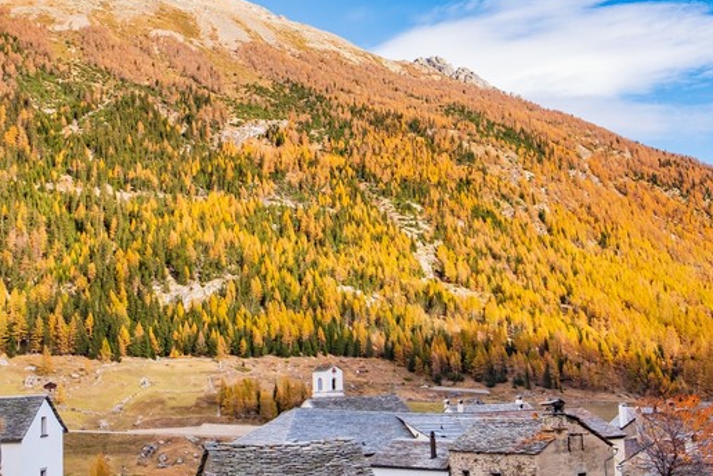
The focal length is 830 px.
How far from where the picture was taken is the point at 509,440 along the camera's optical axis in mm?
47297

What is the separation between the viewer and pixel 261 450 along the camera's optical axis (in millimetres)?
33635

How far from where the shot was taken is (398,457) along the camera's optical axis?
5215cm

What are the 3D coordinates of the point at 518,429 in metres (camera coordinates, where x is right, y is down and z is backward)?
(9.26, 11.02, -48.25)

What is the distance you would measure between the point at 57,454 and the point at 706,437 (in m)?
41.9

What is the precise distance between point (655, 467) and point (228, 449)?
37.7 meters

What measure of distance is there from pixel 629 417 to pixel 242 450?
187 ft

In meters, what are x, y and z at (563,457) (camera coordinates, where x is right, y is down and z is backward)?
(11.35, 12.13, -46.59)

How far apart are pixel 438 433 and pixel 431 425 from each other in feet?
18.4

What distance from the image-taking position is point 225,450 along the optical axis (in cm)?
3352

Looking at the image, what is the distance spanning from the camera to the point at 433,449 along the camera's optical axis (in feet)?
168

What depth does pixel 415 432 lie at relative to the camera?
204 feet

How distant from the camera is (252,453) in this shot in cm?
3343

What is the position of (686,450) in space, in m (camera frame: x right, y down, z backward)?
(22.80, 14.77, -59.06)

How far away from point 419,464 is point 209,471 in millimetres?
19767

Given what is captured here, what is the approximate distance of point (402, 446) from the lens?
176ft

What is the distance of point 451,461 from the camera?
1918 inches
